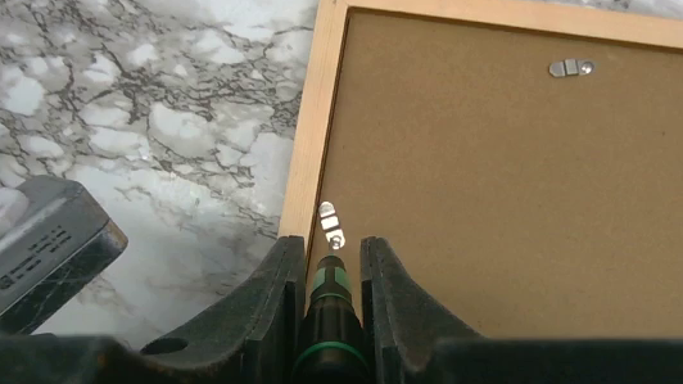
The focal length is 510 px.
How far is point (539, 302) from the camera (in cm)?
23.5
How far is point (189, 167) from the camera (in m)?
0.262
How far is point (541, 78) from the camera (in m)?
0.253
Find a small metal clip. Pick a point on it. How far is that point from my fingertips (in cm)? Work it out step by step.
Where the fingertips would meet: at (337, 250), depth: about 14.9 cm
Small metal clip: at (573, 66), depth: about 25.2 cm
Forward = object depth - fingertip depth = 25.2 - 14.9 = 10.3 cm
Right of the fingertips: about 11.4 cm
Down from the fingertips: about -7.9 cm
Total distance = sqrt(forward^2 + right^2 + down^2) = sqrt(10.3^2 + 11.4^2 + (-7.9)^2) = 17.3 cm
